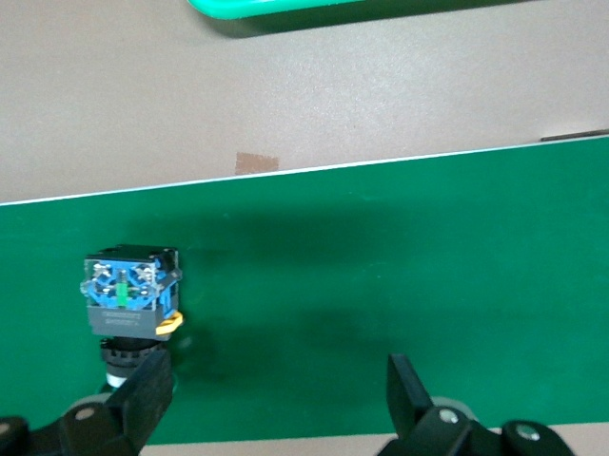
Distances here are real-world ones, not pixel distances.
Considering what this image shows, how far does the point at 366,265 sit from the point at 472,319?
0.201 ft

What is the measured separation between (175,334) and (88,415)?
9.6 centimetres

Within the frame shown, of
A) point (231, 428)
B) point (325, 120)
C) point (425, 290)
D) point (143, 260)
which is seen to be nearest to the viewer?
point (143, 260)

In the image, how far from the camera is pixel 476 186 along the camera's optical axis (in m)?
0.175

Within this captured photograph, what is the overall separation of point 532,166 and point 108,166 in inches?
10.31

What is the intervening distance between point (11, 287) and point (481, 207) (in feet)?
0.820

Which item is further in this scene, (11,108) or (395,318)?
(11,108)

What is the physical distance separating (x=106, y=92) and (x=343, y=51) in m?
0.162

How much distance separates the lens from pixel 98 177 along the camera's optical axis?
10.26 inches

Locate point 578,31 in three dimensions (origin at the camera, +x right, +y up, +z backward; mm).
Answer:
(164, 120, -221)

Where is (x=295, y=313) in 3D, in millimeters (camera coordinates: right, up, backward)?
(-6, -44, -193)

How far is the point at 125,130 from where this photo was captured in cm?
25.3

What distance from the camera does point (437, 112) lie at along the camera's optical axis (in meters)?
0.236

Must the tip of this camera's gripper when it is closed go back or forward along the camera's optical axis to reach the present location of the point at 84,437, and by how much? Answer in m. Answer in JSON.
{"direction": "back", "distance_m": 0.068}

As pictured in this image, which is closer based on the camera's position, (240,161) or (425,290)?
(425,290)

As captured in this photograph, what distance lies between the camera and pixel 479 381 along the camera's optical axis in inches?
7.59

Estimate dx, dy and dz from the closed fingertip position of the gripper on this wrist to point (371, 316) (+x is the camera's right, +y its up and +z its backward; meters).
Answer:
(0.044, 0.015, -0.027)

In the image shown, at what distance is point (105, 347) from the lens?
0.585ft

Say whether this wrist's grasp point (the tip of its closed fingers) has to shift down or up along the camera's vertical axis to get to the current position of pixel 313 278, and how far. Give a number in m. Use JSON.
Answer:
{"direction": "up", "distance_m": 0.035}

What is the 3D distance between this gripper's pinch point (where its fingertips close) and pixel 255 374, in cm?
4.5

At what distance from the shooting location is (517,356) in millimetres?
189

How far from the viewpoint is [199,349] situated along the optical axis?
200 mm

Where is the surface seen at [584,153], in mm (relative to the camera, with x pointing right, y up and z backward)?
(129, 35, -169)

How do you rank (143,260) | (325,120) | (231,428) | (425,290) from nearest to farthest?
(143,260) → (425,290) → (231,428) → (325,120)

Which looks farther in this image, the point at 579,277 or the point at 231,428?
the point at 231,428

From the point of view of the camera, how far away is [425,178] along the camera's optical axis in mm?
176

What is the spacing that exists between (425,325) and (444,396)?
4.2cm
